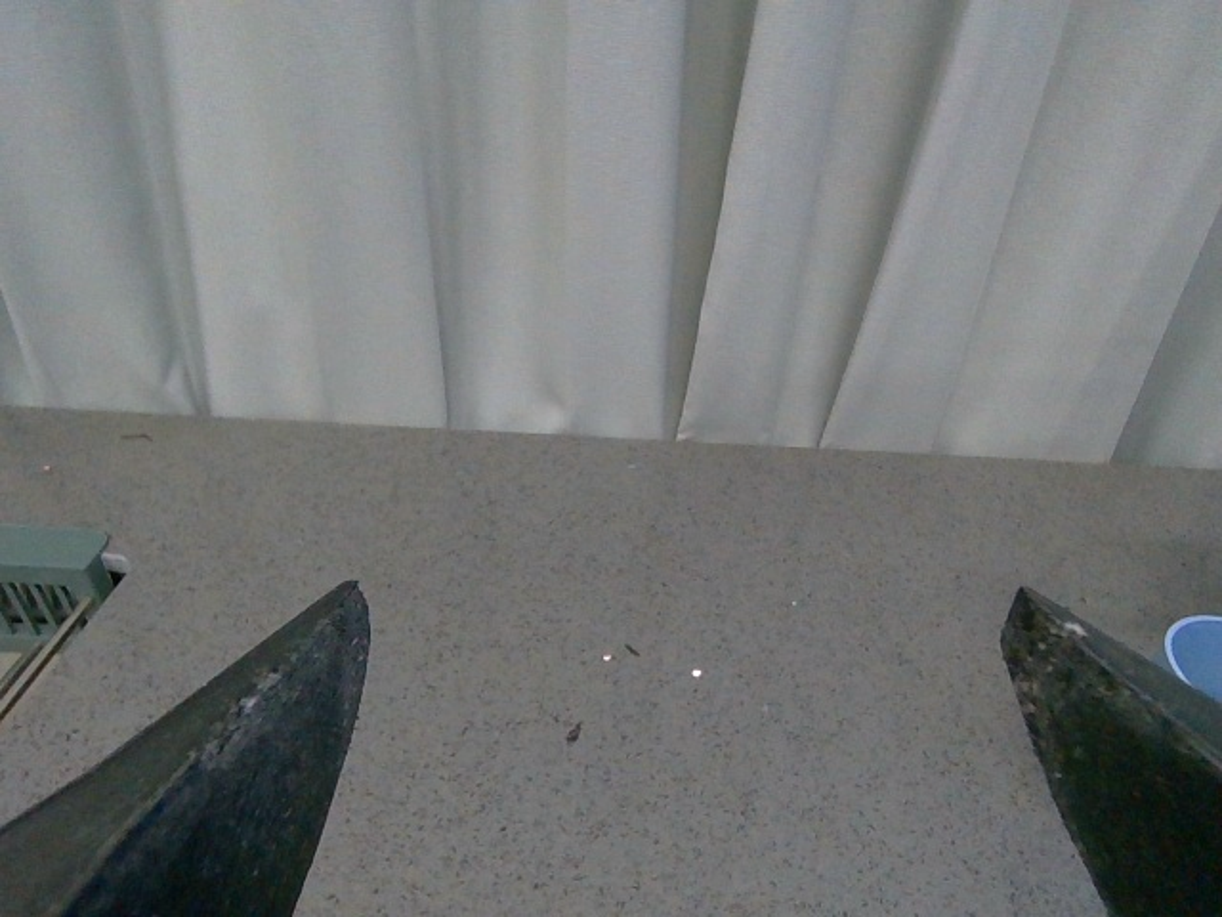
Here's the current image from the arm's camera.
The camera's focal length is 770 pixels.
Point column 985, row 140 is 262 millimeters above the work surface.
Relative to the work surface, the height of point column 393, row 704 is 0 millimeters.
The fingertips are 278 millimeters off the work surface.
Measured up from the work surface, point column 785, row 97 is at 279 millimeters.
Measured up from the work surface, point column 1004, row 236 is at 192 millimeters.
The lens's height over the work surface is 349 millimeters.
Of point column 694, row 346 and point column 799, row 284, point column 799, row 284 is higher.
